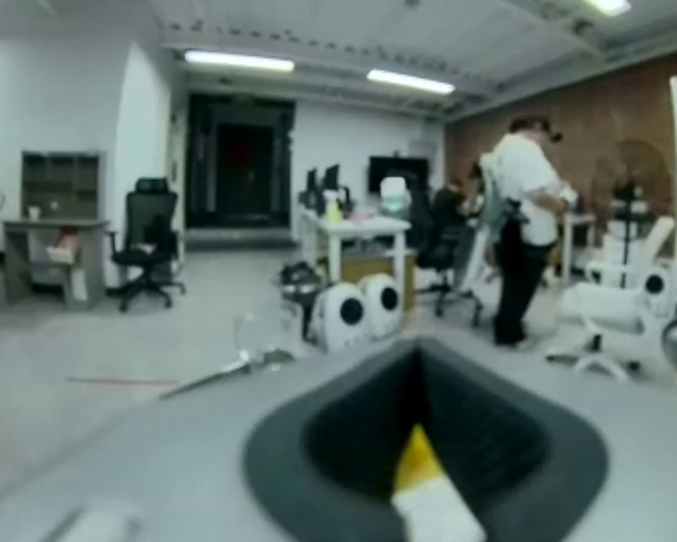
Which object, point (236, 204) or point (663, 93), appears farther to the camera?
point (236, 204)

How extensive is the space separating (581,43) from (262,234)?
5.082 m

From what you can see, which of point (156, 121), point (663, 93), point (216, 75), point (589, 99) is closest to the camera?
point (663, 93)

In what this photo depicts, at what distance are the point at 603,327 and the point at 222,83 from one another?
16.184ft

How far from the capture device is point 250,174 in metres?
4.794

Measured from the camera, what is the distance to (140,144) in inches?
112.06

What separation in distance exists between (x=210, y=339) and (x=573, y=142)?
4.097m

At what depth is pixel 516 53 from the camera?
2644mm

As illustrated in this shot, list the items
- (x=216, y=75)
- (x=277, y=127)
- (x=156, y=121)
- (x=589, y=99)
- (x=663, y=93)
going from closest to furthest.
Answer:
(x=663, y=93)
(x=589, y=99)
(x=156, y=121)
(x=216, y=75)
(x=277, y=127)

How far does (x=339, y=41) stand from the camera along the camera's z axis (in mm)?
2950

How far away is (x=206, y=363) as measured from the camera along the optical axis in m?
1.802

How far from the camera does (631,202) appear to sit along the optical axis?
1.537 m

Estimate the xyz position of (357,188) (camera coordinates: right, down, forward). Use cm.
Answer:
(28.2, -131.8, 478.0)

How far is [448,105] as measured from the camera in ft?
14.914

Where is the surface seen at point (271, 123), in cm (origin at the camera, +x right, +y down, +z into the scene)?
(-119.5, -233.5, 463.5)

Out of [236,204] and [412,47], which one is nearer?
[412,47]

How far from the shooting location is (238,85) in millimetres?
3850

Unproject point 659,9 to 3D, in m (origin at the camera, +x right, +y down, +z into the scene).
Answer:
(2.775, -2.174, 1.028)

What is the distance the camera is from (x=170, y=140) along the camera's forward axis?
4.012m

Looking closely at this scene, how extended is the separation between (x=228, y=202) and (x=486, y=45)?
4420mm

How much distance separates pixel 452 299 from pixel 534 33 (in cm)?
300.0

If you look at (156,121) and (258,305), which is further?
(156,121)

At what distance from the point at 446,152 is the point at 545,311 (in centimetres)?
396.2
